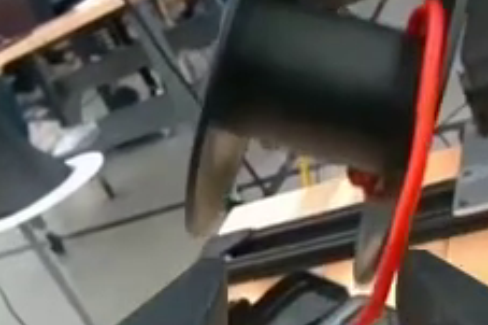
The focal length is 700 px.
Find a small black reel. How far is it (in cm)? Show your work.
Position in the image: (312, 80)
Opposite edges: (216, 57), (414, 106)
Apparent size = √((414 − 216)² + (106 − 57)²) = 204 px
Real size ≈ 4.2 cm
Distance = focal length × real size ÷ apparent size = 700 × 4.2 ÷ 204 = 14.4 cm
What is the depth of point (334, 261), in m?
0.68
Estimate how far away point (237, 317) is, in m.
0.64
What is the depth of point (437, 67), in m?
0.14
